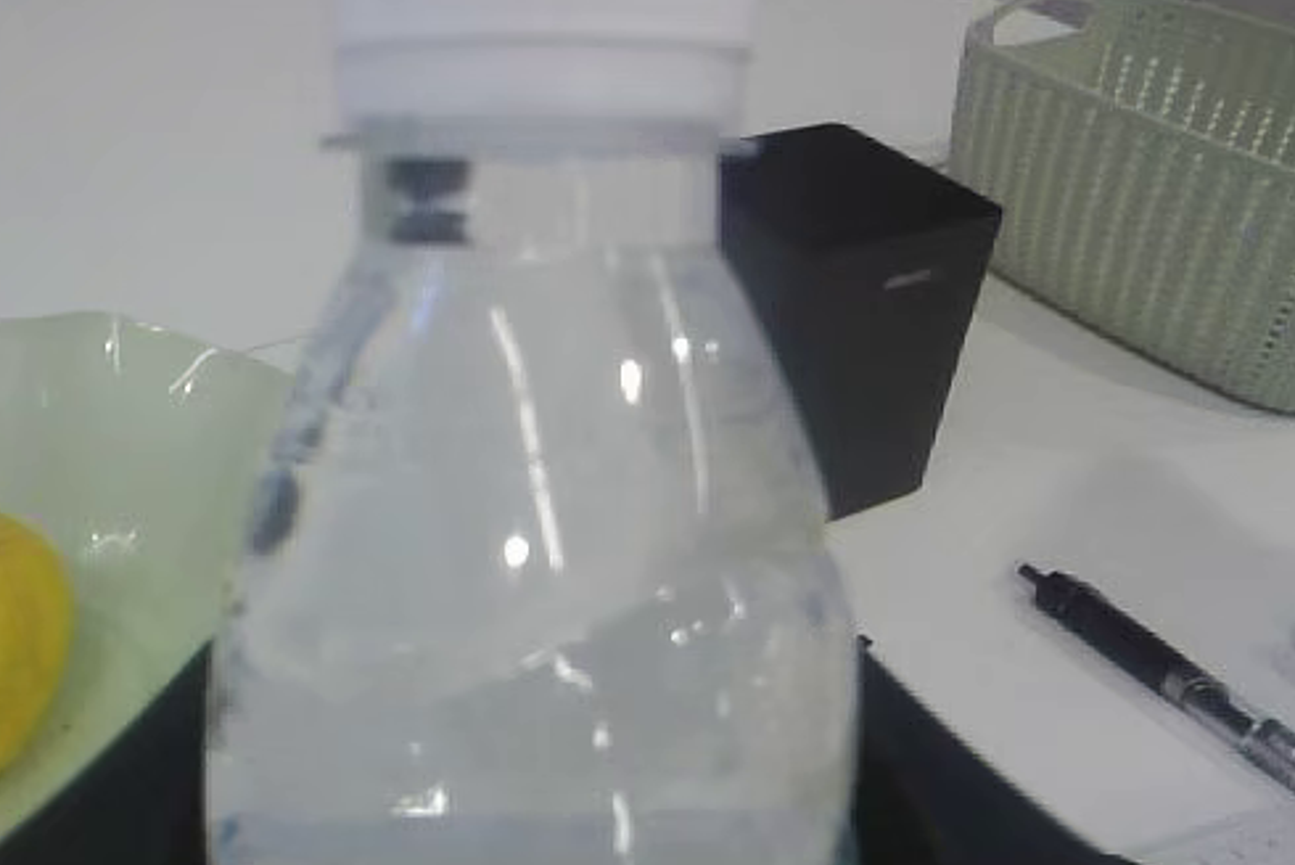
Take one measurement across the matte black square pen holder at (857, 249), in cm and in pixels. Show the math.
Physical span ~ 10.0 cm
Opposite edges: (818, 127), (940, 420)
Apparent span = sqrt((940 - 818)**2 + (420 - 127)**2) = 317 px
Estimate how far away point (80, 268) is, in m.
0.52
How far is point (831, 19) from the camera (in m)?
0.85
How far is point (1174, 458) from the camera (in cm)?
45.2
